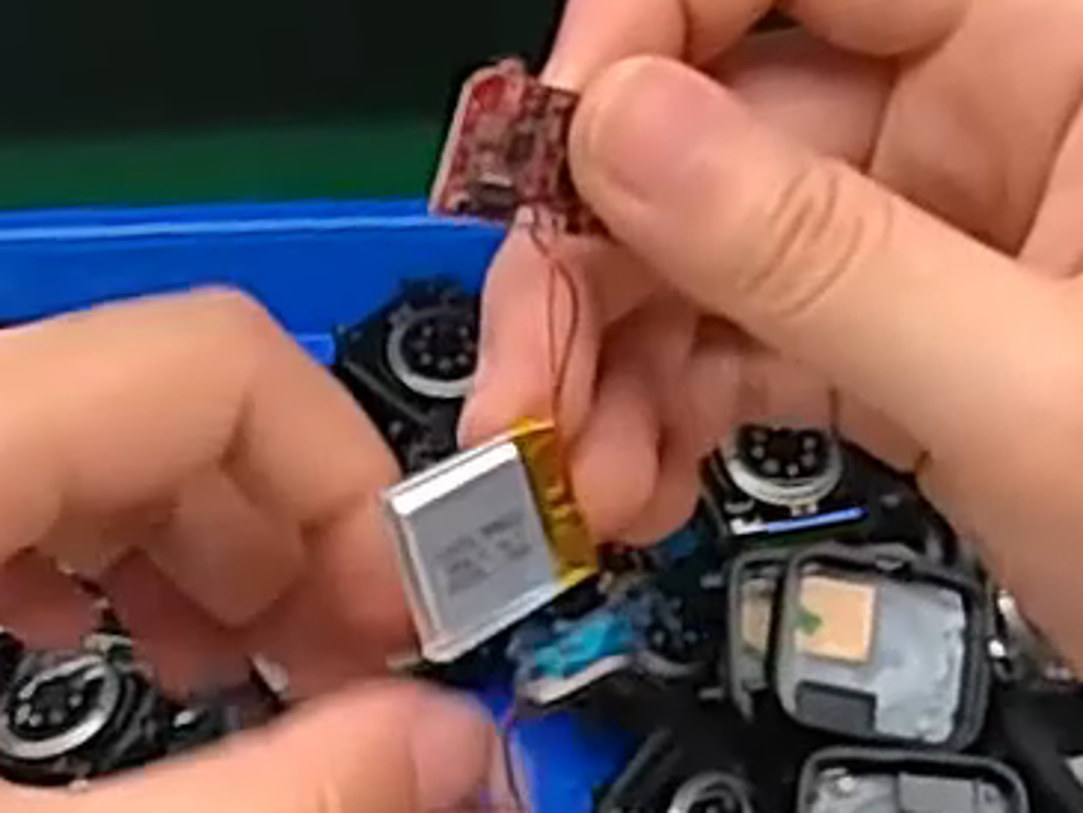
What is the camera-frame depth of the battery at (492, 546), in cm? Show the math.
Opposite edges: (401, 576), (579, 513)
True size across the view ≈ 1.9 cm
Size in the image = √((579 - 401)² + (576 - 513)²) = 189 px
Focal length ≈ 1920 px
Depth = focal length · true size / size in the image = 1920 · 1.9 / 189 = 19.3 cm
